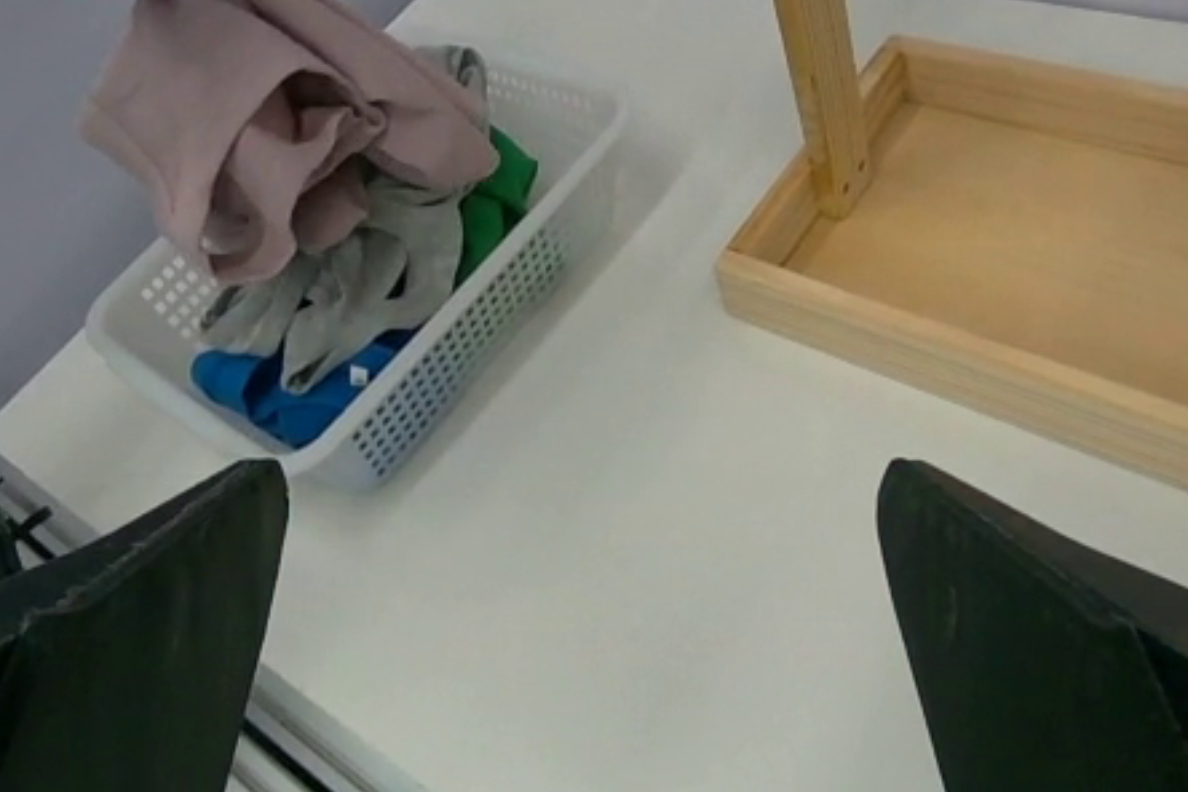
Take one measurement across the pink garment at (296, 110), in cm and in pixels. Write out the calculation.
Physical span ~ 16.1 cm
Endpoints: (194, 258), (359, 20)
Span in pixels = sqrt((359 - 194)**2 + (258 - 20)**2) = 290 px
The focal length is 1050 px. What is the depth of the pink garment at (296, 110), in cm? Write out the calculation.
Depth = focal length * physical span / span in pixels = 1050 * 16.1 / 290 = 58.3 cm
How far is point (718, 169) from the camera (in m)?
0.785
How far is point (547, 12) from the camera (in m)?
0.975
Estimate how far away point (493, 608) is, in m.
0.615
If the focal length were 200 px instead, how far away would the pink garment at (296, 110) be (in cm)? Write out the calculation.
Depth = focal length * physical span / span in pixels = 200 * 16.1 / 290 = 11.1 cm
